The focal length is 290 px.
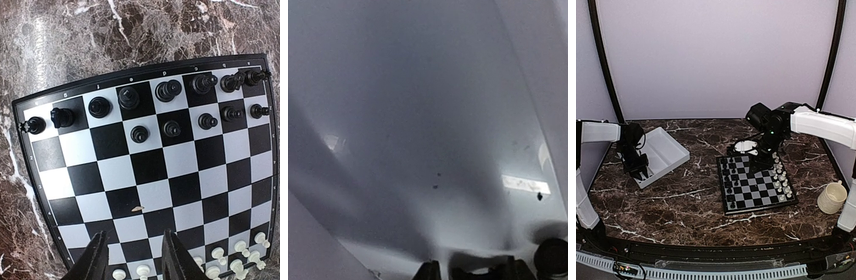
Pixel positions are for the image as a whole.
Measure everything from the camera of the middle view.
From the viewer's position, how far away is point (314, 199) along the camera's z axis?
86mm

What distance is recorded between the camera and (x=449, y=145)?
77 mm

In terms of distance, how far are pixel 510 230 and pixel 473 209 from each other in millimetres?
19

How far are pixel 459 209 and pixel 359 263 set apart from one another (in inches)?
1.80

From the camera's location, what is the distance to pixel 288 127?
0.241 feet

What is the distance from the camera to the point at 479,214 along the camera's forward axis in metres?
0.090

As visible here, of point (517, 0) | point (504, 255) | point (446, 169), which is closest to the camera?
point (517, 0)

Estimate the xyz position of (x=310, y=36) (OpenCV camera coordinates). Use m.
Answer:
(-0.028, -0.023, 0.062)

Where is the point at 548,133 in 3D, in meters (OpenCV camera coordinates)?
(0.033, -0.001, 0.074)

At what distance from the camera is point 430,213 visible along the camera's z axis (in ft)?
0.294

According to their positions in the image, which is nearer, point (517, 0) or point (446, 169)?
point (517, 0)

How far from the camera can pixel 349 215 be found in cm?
9.0

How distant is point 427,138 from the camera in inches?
2.98

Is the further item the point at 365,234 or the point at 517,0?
the point at 365,234

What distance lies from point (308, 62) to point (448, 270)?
88mm

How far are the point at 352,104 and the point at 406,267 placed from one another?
0.219ft

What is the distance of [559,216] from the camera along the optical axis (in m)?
0.093
